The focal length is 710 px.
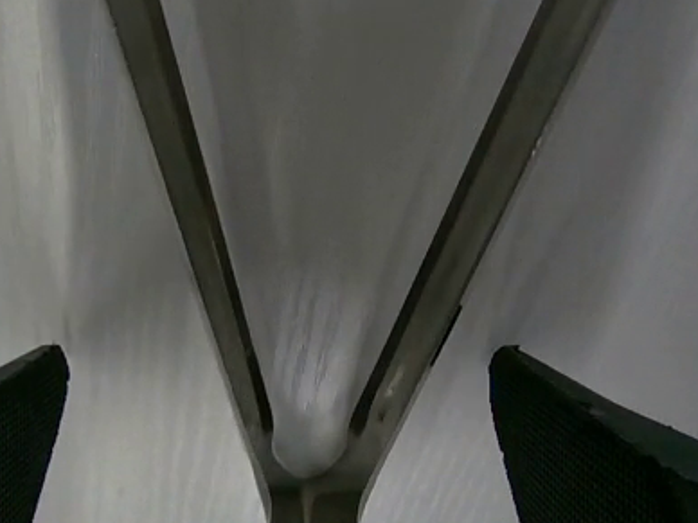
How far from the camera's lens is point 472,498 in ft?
0.57

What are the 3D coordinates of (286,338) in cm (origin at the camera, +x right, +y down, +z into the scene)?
(-1.3, 1.6, 14.4)

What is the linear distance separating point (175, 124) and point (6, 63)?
29 millimetres

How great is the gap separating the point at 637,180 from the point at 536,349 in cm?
4.0

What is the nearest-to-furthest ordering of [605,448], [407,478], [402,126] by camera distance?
1. [605,448]
2. [402,126]
3. [407,478]

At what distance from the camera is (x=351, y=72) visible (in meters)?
0.11

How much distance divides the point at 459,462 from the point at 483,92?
89mm

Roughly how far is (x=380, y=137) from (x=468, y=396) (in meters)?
0.06

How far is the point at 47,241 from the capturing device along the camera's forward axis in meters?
0.13

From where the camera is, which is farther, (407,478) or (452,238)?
(407,478)

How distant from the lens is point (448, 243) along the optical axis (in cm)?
13.3

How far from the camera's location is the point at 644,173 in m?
0.13

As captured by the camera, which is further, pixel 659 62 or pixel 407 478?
pixel 407 478

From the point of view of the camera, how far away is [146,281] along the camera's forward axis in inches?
5.30

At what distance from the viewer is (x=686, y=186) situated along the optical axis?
5.06 inches

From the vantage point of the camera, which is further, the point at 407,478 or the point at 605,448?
the point at 407,478

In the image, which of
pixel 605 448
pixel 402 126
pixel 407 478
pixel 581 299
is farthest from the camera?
pixel 407 478

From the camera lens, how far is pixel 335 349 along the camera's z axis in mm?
146

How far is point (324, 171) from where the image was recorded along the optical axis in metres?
0.12

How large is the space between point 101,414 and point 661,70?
0.13 m

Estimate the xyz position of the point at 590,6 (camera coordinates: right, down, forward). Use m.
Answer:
(0.037, -0.039, 0.110)

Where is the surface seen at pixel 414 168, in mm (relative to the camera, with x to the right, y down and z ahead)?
(11, -16, 124)

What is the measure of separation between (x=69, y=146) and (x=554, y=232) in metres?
0.09
